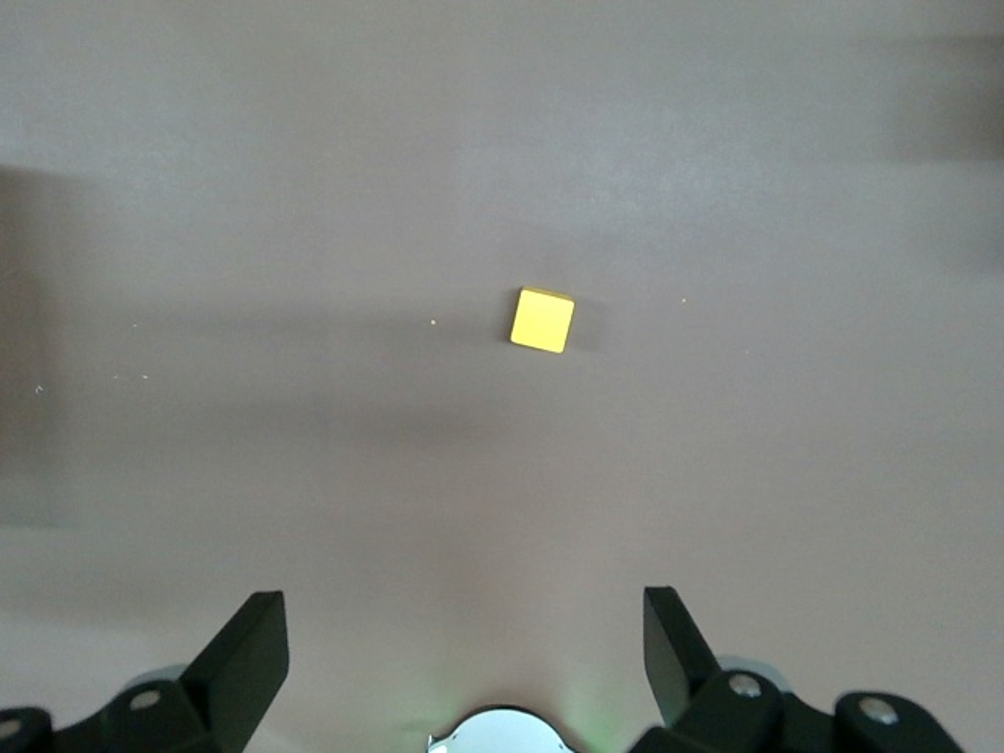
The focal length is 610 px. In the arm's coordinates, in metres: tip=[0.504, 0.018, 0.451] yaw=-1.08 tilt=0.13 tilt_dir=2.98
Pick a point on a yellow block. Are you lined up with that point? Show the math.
Yellow block: pixel (542, 322)
Spot straight below the gripper: (524, 347)
Gap right in the picture ≈ 0.016 m
Gap up in the picture ≈ 0.023 m
Picture right, in the arm's axes = (cos(yaw), sin(yaw)) = (cos(-1.08), sin(-1.08)) = (0.471, -0.882)
Picture up, in the arm's axes = (-sin(yaw), cos(yaw)) = (0.882, 0.471)
Move = gap right * picture right + gap up * picture up = 0.016 * (0.471, -0.882) + 0.023 * (0.882, 0.471) = (0.028, -0.003) m
Goal = tip + move = (0.504, 0.018) + (0.028, -0.003) = (0.532, 0.015) m
Length of the move = sqrt(0.028^2 + (-0.003)^2) = 0.028 m
Lined up (within 0.02 m)? 0.028 >= 0.02, so no
